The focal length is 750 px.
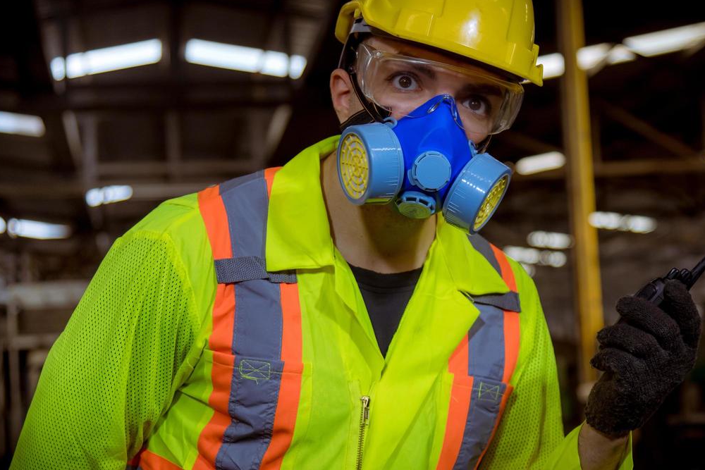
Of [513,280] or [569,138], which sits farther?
[569,138]

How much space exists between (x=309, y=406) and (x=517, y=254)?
944 inches

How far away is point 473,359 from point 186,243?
2.27 ft

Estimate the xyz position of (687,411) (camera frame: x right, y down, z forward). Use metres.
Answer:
(3.57, 1.89, 7.73)

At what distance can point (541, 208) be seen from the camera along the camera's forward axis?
1753 cm

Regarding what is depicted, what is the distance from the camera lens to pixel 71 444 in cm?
150

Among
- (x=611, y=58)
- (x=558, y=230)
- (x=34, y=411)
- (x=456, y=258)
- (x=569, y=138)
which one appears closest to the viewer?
(x=34, y=411)

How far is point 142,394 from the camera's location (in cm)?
153

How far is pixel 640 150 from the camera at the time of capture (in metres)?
12.4

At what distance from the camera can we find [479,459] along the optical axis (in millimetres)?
1713

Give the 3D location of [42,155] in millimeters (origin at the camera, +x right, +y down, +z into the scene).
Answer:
(-5032, -1297, 12594)

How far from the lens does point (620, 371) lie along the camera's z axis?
1429mm

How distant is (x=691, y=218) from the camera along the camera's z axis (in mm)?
15669

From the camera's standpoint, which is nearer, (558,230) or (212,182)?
(212,182)

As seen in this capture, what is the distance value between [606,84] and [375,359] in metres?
9.26

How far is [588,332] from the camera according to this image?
4944 mm

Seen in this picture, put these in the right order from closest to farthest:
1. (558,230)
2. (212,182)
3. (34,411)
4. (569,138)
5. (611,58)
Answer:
1. (34,411)
2. (569,138)
3. (611,58)
4. (212,182)
5. (558,230)

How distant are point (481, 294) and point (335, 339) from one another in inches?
15.9

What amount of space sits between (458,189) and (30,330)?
8584 mm

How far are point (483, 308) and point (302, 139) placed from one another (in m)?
6.91

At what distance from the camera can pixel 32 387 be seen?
958cm

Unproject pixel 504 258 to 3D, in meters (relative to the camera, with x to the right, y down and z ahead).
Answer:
(0.42, 0.06, 2.02)

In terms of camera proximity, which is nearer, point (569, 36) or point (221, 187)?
point (221, 187)
